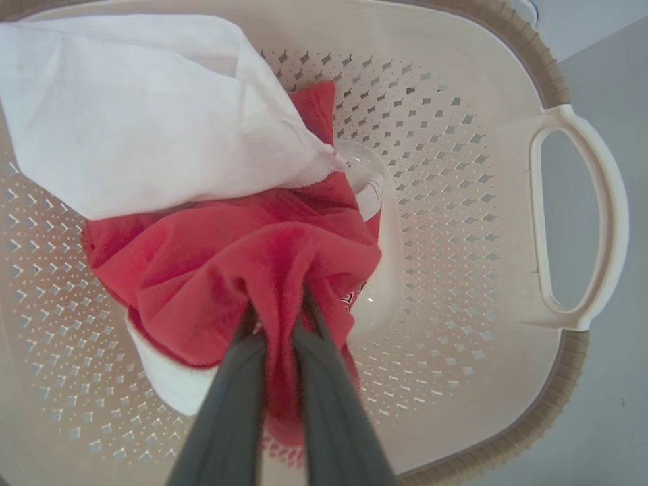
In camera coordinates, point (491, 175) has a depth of 0.190 m.
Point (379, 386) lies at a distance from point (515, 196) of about 0.128 m.
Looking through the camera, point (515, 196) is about 0.182 m away.
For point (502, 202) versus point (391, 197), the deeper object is point (391, 197).
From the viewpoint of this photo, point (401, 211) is 0.239 m away.
